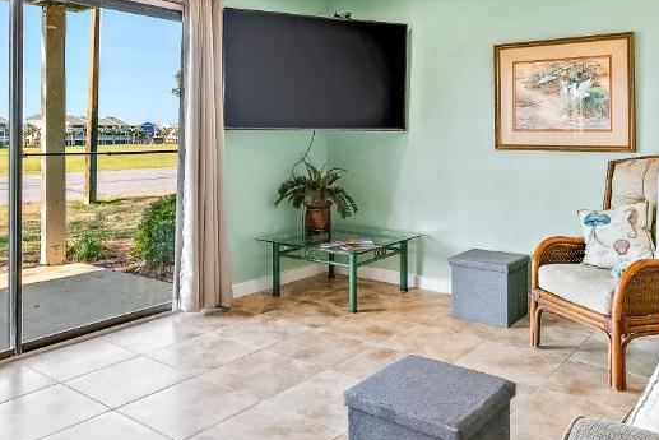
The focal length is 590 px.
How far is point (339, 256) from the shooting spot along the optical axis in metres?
4.62

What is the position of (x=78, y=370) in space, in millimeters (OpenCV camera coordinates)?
(-1328, 772, 3245)

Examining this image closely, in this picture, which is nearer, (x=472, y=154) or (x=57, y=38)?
(x=57, y=38)

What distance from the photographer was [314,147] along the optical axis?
17.0ft

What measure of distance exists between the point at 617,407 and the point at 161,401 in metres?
2.10

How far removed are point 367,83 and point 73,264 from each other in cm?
256

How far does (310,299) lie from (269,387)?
1536mm

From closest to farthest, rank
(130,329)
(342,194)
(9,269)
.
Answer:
(9,269), (130,329), (342,194)

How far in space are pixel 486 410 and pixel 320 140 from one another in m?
3.64

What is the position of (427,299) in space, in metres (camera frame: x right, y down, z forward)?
(0.73, 0.57, 4.56)

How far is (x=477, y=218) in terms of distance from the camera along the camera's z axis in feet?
14.7

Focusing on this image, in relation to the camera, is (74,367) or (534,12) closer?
(74,367)

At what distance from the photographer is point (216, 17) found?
3.89 meters

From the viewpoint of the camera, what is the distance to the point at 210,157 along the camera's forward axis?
4015 millimetres

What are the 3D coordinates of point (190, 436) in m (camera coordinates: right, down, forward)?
(-0.58, 0.88, 2.59)

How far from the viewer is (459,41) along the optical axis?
14.3 ft

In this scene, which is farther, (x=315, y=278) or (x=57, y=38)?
(x=315, y=278)

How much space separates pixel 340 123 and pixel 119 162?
1.63 m

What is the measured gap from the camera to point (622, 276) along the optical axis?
2.96 meters

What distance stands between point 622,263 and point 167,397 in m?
2.53

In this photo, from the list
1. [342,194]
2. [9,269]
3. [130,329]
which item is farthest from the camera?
[342,194]

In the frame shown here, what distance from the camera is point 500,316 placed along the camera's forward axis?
392 centimetres

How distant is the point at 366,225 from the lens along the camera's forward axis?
16.8 feet
